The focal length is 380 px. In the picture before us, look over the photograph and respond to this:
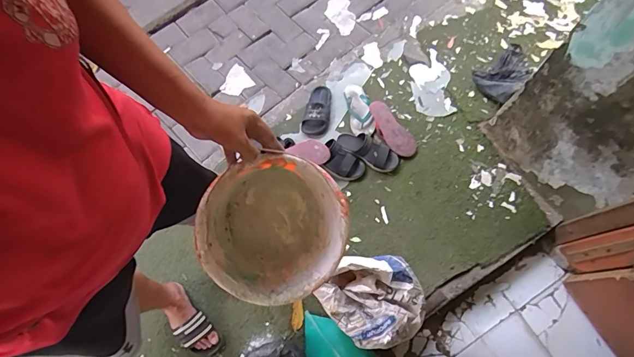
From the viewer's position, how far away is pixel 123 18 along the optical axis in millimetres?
464

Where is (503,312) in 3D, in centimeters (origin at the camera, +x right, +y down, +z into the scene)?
(67.4, 48.3, 137.9)

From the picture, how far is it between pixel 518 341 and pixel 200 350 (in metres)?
1.086

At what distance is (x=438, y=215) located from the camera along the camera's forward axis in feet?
4.580

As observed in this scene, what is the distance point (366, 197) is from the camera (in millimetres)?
1419

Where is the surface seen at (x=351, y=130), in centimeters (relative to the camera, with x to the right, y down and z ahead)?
(13.5, -19.1, 151.3)

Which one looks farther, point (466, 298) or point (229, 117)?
point (466, 298)

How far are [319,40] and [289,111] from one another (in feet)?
1.368

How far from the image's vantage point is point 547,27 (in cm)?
177.6

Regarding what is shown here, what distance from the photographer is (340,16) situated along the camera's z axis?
189.2cm

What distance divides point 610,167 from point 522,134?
300 mm

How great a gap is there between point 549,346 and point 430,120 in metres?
0.922

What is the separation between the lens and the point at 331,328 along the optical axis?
1.206m

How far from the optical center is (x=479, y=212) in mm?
1400

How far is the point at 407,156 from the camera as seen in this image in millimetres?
1475

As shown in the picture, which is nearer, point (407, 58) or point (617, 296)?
point (617, 296)

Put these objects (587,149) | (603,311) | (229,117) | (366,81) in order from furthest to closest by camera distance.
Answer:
(366,81) → (603,311) → (587,149) → (229,117)

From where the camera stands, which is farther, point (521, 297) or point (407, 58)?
point (407, 58)

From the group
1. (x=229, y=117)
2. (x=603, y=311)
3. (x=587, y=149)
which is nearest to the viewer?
(x=229, y=117)

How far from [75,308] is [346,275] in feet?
2.168

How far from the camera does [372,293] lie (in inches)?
38.94

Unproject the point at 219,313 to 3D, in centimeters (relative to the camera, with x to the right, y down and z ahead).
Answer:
(-32.4, 44.5, 126.5)

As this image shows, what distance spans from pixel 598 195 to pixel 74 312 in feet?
4.556
